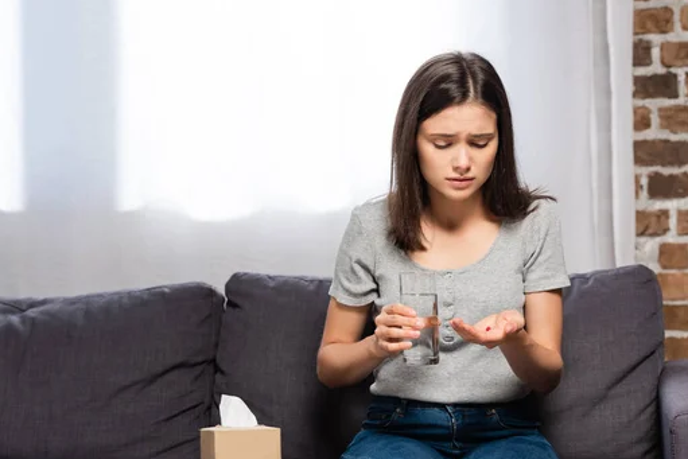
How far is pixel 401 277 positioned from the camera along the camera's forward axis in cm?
182

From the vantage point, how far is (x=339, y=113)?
297 centimetres

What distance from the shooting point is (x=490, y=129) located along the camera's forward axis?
2.06 metres

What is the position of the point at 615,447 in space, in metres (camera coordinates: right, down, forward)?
(0.54, 0.43, 2.29)

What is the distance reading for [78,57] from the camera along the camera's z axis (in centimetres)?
306

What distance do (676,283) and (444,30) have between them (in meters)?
0.87

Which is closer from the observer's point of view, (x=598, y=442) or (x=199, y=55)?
(x=598, y=442)

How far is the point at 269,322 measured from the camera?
2500 mm

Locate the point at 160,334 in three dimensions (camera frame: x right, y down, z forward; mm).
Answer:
(-401, 230, 2526)

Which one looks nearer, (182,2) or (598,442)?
(598,442)

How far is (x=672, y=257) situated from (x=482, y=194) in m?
0.92

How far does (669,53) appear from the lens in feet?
9.61

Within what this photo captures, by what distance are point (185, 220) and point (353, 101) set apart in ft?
1.76

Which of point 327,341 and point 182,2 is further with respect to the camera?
point 182,2

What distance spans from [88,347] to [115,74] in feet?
2.81

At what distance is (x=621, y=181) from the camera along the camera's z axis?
2861 millimetres

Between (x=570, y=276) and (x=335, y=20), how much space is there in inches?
37.5

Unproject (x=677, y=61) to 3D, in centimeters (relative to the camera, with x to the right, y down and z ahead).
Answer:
(84, -43, 292)

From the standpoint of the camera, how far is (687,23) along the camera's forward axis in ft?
9.58

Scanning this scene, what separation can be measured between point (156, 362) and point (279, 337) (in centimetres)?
27

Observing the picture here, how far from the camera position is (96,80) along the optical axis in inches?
120
